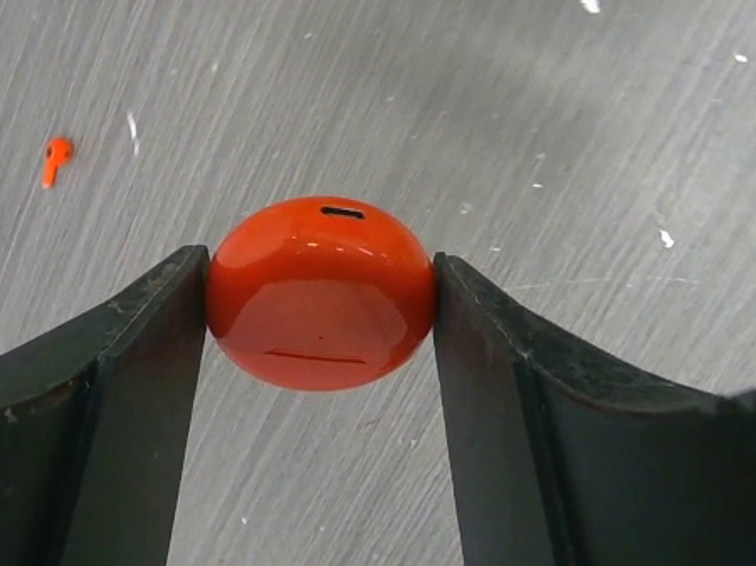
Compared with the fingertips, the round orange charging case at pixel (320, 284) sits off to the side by 0.1 cm right.
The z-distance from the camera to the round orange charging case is 12.7 cm.
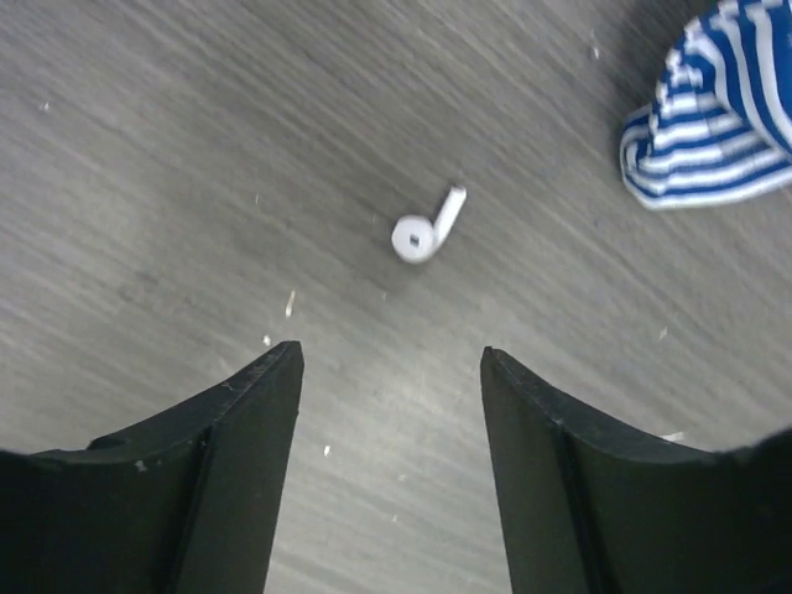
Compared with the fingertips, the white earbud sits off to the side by 0.9 cm right.
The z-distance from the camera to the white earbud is 17.9 cm.
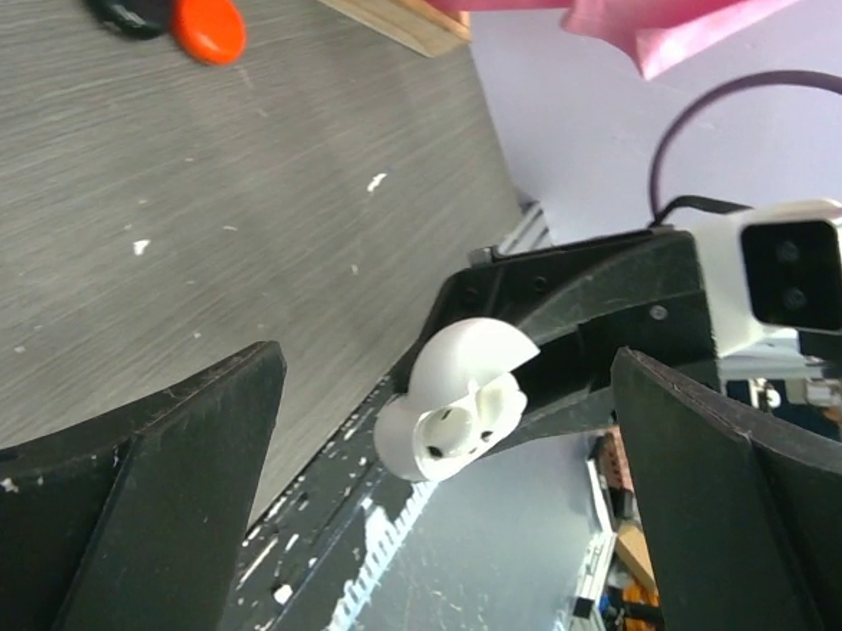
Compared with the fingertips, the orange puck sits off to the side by 15.6 cm left.
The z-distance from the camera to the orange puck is 35.9 cm.
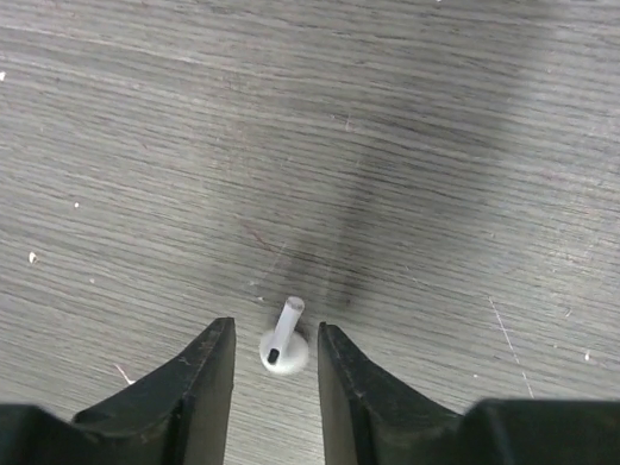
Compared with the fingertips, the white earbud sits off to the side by 0.4 cm right.
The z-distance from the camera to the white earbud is 16.3 cm.
